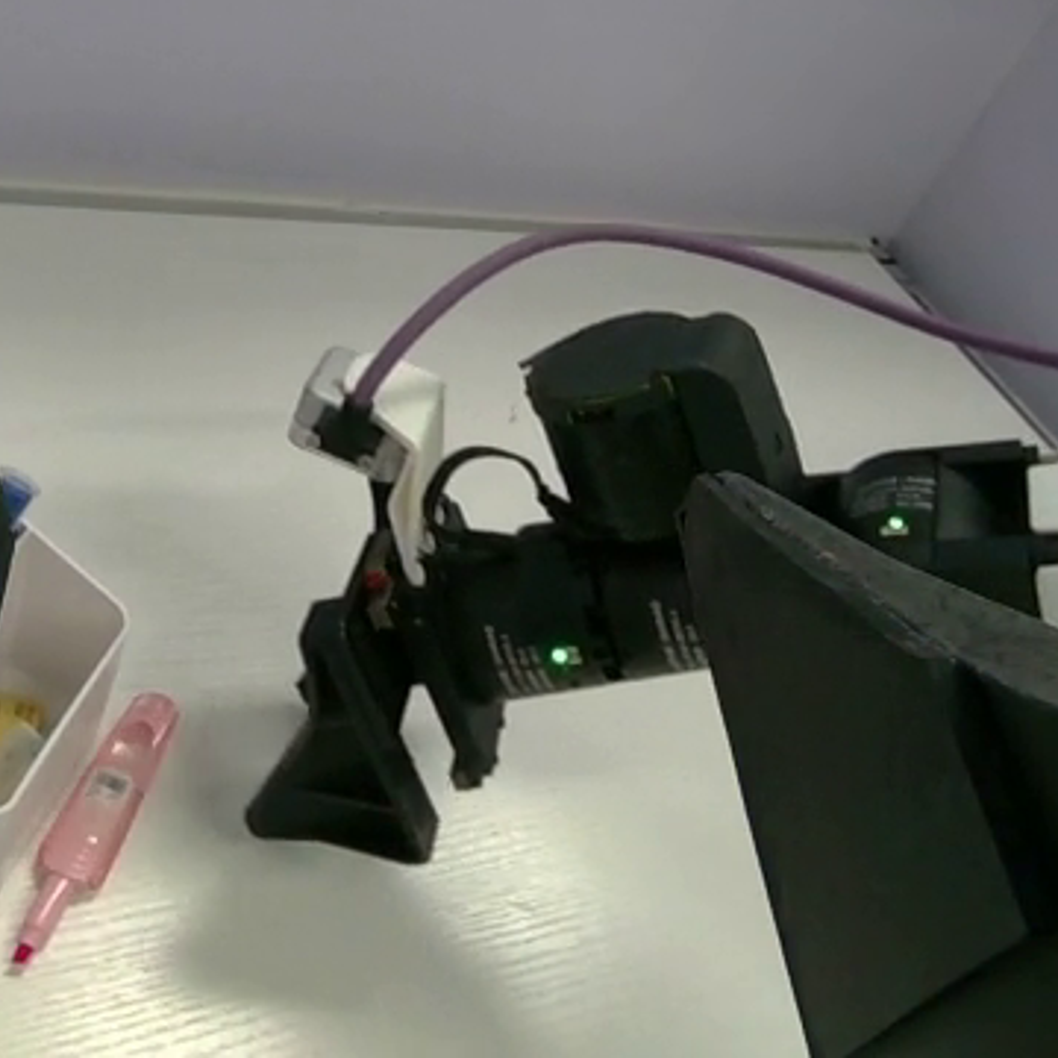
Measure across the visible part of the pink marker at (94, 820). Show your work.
True size ≈ 11.4 cm
Edge pixels: (22, 965), (158, 694)
Size in the image = sqrt((158 - 22)^2 + (965 - 694)^2) = 303 px
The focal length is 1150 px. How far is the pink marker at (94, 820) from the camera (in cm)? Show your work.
Distance = focal length * true size / size in the image = 1150 * 11.4 / 303 = 43.3 cm
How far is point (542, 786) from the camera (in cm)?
50.8
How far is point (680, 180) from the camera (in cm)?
92.1
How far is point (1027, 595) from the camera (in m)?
0.30
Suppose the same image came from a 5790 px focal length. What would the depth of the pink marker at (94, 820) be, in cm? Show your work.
Distance = focal length * true size / size in the image = 5790 * 11.4 / 303 = 217.8 cm
